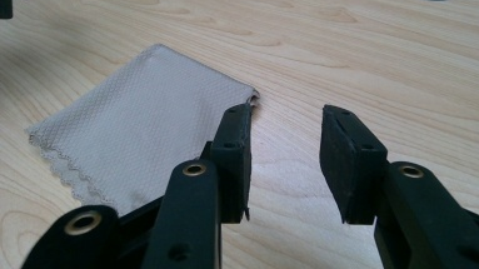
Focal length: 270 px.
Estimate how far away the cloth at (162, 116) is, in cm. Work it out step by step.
Physical span ≈ 13.5 cm
Opposite edges: (64, 181), (225, 75)
Span in the image = √((225 - 64)² + (181 - 75)²) = 193 px
Depth = focal length · physical span / span in the image = 270 · 13.5 / 193 = 18.9 cm
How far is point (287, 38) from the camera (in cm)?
24.9
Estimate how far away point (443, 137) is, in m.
0.174
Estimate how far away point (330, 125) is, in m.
0.086
